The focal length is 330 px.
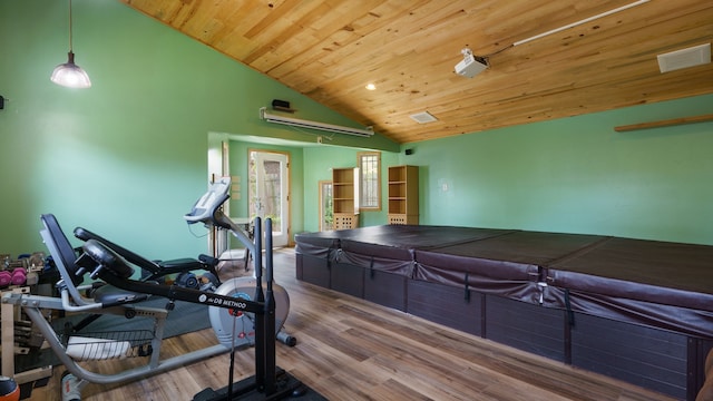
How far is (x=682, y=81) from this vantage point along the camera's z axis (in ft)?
11.9

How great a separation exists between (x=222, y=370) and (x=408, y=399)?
1292mm

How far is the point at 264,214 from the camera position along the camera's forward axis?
302 inches

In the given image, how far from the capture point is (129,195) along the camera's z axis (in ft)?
13.5

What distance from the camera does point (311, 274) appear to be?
15.1 feet

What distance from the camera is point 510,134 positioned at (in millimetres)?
5375

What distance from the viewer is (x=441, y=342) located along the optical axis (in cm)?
274

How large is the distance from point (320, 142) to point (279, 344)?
3775 millimetres

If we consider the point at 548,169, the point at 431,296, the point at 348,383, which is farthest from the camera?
the point at 548,169

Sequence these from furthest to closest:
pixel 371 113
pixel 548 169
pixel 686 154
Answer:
pixel 371 113 > pixel 548 169 > pixel 686 154

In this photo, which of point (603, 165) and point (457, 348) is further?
point (603, 165)

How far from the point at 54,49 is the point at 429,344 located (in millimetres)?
4951

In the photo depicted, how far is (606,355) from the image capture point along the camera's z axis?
219cm

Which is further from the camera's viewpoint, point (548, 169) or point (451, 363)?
point (548, 169)

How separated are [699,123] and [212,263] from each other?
5745mm

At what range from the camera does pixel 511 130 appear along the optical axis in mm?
5359

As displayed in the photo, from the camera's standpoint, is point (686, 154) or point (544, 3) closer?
point (544, 3)

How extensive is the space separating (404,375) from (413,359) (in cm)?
25

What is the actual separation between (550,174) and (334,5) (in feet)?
12.5

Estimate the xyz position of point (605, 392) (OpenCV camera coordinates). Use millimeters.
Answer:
(1501, 1158, 2018)

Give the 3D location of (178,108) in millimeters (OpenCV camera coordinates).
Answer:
(-2376, -1229, 4477)

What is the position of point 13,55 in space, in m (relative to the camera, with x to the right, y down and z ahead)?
(-3.58, -1.52, 3.50)

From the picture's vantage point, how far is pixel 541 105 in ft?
15.0
